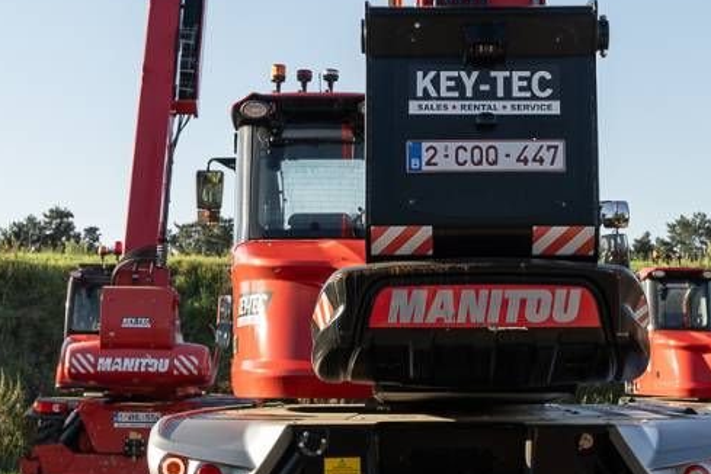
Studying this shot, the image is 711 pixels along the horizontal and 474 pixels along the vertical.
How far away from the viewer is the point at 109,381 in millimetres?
14819

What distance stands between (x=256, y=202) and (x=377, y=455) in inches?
89.6

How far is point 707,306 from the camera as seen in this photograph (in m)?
16.7

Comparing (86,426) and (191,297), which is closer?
(86,426)

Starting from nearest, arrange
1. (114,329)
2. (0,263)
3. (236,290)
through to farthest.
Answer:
1. (236,290)
2. (114,329)
3. (0,263)

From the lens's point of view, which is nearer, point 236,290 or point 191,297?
point 236,290

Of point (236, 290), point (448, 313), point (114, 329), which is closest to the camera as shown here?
point (448, 313)

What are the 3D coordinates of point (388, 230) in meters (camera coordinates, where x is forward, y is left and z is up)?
(5.74, -0.13, 0.03)

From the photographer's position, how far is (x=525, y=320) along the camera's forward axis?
5366 mm

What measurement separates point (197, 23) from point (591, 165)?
12570mm

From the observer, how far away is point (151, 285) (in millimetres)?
15386

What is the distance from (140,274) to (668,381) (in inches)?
238

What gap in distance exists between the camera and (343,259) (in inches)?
275

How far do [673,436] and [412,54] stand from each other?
1.84 metres

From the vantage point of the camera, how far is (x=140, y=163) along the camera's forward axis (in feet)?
51.7

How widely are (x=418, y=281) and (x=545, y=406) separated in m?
1.22

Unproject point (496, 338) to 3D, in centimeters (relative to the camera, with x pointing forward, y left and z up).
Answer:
(538, -53, -38)

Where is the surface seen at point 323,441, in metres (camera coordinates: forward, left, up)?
(5.44, 0.12, -0.77)

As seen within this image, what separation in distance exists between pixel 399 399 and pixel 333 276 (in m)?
0.69

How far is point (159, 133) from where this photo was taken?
51.9ft

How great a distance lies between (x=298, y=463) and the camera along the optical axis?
5.44m

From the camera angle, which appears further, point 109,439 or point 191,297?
point 191,297

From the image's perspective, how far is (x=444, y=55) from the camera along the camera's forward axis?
230 inches
